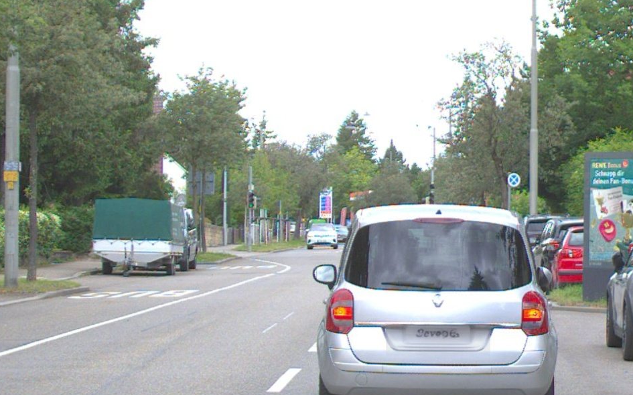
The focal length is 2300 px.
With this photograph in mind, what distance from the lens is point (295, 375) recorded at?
21725mm

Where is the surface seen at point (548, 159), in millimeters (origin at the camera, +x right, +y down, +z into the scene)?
(8057, -1311, 79570)

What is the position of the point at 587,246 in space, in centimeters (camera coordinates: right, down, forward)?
(508, 92, 4281)

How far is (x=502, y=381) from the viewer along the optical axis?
1498 centimetres

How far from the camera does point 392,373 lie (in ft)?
49.4

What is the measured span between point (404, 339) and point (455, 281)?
51 cm

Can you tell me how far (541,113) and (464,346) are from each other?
63.8 metres

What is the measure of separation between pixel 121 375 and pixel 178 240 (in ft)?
139

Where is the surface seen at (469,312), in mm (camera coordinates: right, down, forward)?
(1010, 749, 15060)

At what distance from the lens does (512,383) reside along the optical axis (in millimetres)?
15006

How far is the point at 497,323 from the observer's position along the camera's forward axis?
15.0 m

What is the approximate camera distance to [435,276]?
15095mm

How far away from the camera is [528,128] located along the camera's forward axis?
259 feet

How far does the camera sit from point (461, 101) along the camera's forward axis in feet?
259

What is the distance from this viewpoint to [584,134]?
79.5 metres
